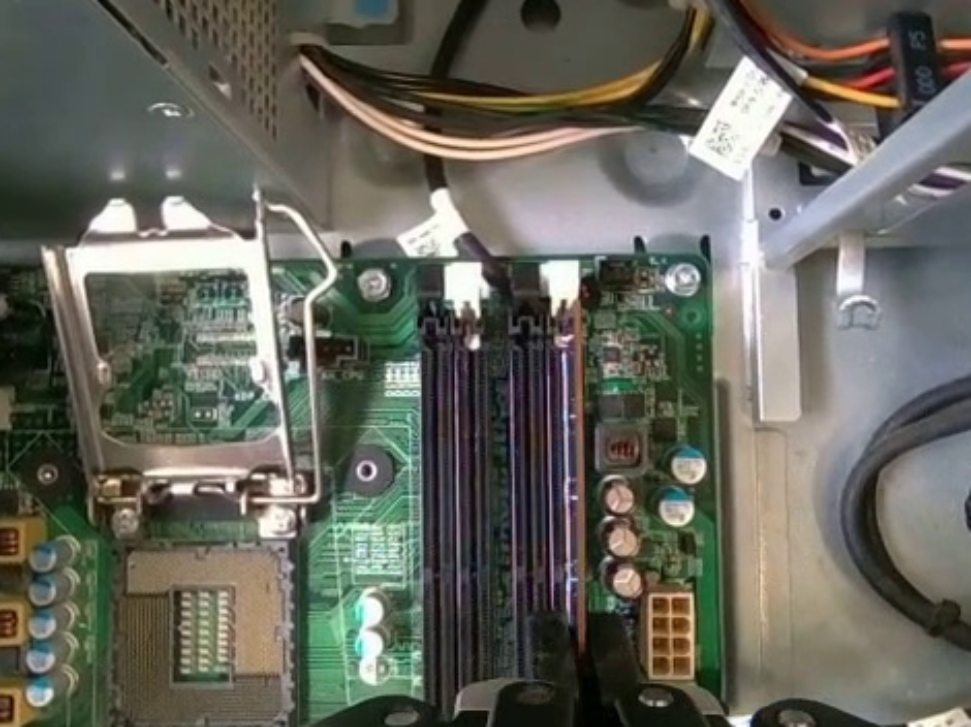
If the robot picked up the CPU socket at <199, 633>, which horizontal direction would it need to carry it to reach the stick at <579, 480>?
Right.
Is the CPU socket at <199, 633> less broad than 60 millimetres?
Yes.
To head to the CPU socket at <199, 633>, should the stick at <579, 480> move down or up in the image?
Down.
